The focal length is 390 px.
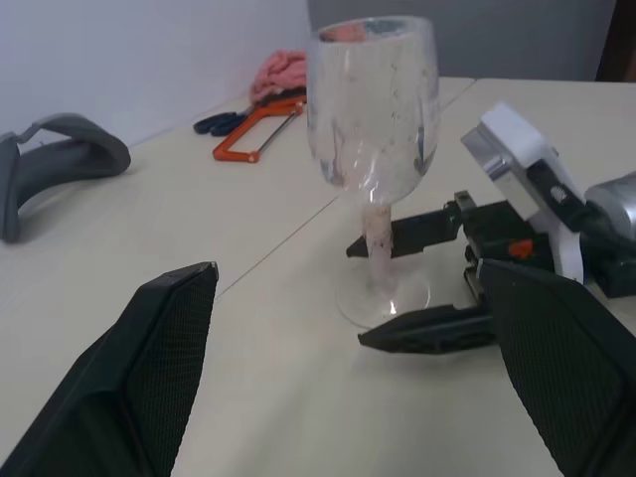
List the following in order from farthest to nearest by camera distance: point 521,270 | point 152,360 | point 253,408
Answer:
point 253,408
point 521,270
point 152,360

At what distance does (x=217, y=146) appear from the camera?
0.572 m

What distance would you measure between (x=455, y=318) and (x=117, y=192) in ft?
1.462

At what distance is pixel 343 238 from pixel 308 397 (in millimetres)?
152

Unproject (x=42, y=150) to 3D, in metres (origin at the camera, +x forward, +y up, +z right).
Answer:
(0.475, 0.113, -0.341)

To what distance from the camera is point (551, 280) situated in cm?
7.8

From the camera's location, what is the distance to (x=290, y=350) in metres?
0.253

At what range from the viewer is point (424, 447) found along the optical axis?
19.0 cm

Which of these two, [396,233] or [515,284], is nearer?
[515,284]

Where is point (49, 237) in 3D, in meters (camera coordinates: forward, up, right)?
(0.419, 0.006, -0.293)

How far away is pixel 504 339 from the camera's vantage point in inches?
3.60

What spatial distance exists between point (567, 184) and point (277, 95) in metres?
0.593

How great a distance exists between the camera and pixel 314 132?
193mm

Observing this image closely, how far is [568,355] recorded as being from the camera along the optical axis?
68 millimetres

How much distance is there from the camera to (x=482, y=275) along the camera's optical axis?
0.104m

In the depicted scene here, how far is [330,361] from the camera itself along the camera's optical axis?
0.791ft

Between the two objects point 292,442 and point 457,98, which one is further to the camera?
point 457,98

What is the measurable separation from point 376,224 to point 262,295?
0.374 ft

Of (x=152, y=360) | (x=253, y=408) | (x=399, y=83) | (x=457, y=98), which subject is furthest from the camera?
(x=457, y=98)

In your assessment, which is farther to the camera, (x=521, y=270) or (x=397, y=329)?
(x=397, y=329)

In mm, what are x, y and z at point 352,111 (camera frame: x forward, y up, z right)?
(176, 59, 15)

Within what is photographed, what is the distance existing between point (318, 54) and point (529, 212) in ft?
0.407

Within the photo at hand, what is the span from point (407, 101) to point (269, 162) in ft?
1.107
